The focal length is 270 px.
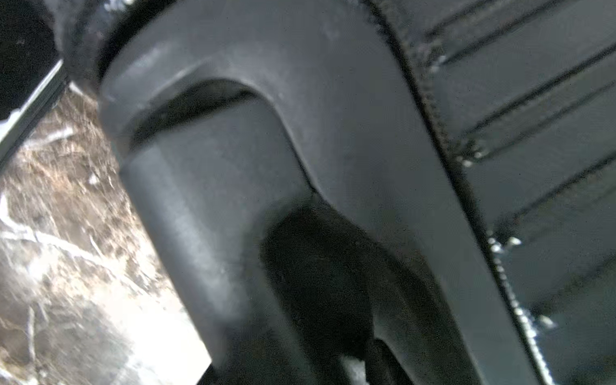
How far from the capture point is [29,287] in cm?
22.4

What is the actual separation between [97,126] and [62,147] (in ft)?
0.111

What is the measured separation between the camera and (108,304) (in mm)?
231

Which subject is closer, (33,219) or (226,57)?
(226,57)

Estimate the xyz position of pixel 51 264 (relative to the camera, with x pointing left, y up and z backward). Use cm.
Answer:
(22.2, -5.9, -22.7)

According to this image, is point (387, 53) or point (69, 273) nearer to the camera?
point (387, 53)

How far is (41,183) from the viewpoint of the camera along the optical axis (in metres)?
0.229

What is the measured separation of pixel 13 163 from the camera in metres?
0.227

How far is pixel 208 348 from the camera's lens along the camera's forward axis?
0.071m

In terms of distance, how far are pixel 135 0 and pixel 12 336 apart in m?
0.311

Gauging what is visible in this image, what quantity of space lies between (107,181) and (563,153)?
29.4cm

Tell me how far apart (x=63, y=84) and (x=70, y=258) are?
0.471 ft

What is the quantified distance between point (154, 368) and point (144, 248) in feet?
0.328

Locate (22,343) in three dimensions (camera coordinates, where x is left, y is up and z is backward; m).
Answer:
(0.244, -0.121, -0.221)

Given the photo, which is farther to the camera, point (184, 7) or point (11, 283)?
point (11, 283)

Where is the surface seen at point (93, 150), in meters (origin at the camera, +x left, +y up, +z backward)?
(0.190, 0.035, -0.236)

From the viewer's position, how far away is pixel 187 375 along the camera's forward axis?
23.5 centimetres

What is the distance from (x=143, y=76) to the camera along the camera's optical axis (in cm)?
5.8

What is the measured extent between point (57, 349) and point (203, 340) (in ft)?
0.849

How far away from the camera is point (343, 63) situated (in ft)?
0.208

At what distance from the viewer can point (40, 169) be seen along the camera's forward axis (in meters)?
0.230
